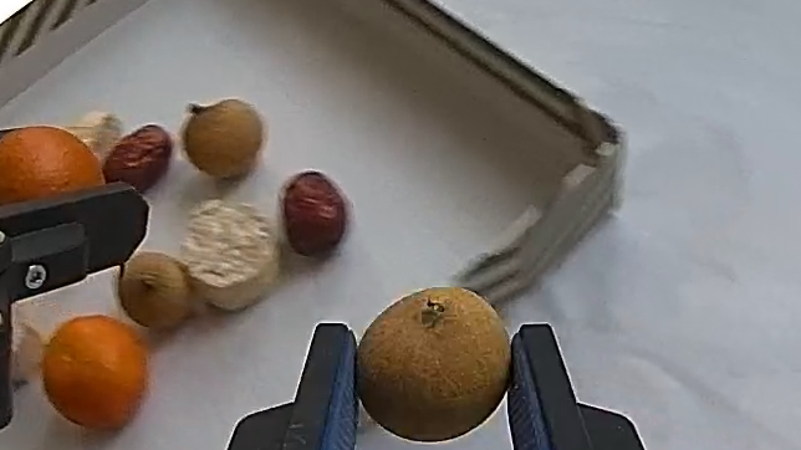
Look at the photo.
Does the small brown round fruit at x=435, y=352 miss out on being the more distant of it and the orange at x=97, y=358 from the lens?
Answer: yes
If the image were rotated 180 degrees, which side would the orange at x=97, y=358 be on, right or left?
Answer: right
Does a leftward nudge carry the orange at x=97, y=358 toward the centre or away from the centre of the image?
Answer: away from the centre
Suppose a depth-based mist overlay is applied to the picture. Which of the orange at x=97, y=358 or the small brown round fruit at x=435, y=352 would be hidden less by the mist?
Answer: the small brown round fruit
